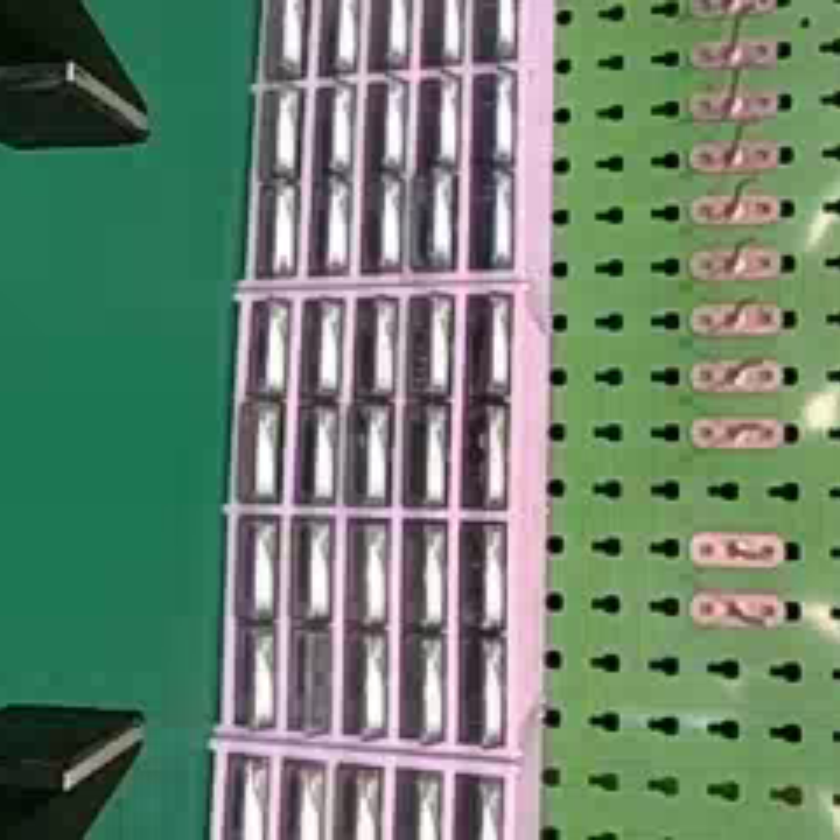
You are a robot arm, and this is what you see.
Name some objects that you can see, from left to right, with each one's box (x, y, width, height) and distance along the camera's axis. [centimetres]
- silver metal block: [234, 518, 46, 105], 54.9 cm
- silver metal block: [234, 626, 42, 106], 53.8 cm
- silver metal block: [238, 402, 46, 102], 55.2 cm
- silver metal block: [248, 301, 42, 95], 56.6 cm
- silver metal block: [290, 518, 46, 105], 53.9 cm
- silver metal block: [298, 406, 42, 98], 55.0 cm
- silver metal block: [301, 298, 45, 98], 55.7 cm
- silver metal block: [346, 522, 46, 108], 53.6 cm
- silver metal block: [346, 634, 46, 104], 52.2 cm
- silver metal block: [350, 402, 42, 106], 54.0 cm
- silver metal block: [357, 298, 42, 101], 55.6 cm
- silver metal block: [402, 522, 46, 108], 53.3 cm
- silver metal block: [402, 634, 46, 108], 51.9 cm
- silver metal block: [410, 294, 45, 102], 54.5 cm

